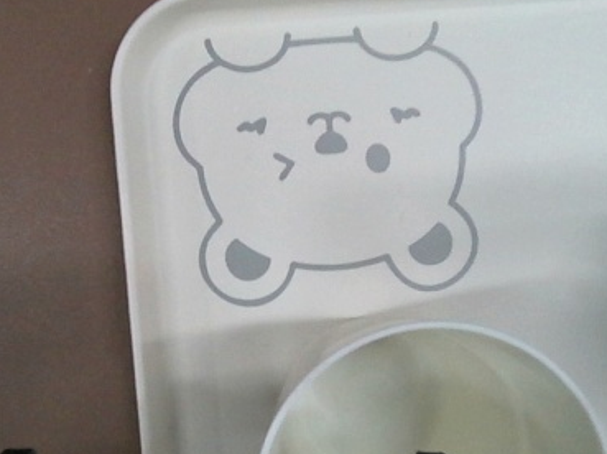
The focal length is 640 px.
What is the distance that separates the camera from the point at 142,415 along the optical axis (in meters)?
0.204

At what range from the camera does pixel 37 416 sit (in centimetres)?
21.1

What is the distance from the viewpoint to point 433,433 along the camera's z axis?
0.214 m

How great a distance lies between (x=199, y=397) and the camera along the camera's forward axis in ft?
0.695

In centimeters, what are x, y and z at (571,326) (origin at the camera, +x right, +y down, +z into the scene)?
(9.1, 3.4, 22.2)

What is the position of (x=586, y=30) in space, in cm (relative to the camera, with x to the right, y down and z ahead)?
(9.6, -6.7, 22.4)

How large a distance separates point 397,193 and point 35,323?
13.1 cm

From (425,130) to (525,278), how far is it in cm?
6.1

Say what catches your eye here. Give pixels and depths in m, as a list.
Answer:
- tray [589, 122]: 0.223 m

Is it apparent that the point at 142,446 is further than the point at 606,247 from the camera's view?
No

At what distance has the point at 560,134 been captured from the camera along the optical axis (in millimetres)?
223

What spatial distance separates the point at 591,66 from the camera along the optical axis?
0.223 m

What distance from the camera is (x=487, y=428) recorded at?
0.668 feet

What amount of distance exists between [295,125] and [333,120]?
0.013 m

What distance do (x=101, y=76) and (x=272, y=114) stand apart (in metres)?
0.060

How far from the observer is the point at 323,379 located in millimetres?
213
